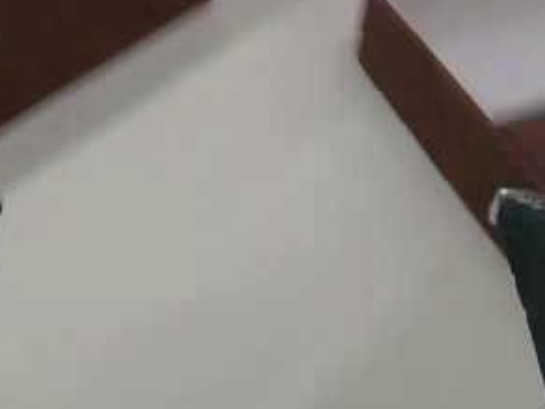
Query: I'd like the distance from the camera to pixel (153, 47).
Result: About 24.8 cm.
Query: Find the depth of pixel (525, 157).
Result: Approximately 18.2 cm.
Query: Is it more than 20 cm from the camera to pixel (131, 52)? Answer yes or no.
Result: yes
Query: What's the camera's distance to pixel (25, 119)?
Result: It's roughly 22.1 cm from the lens.
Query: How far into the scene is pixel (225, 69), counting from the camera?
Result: About 24.3 cm.
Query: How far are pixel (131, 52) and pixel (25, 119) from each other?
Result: About 4.6 cm, straight-line.
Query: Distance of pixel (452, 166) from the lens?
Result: I'd say 20.8 cm.
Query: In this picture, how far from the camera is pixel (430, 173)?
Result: 21.7 cm from the camera.
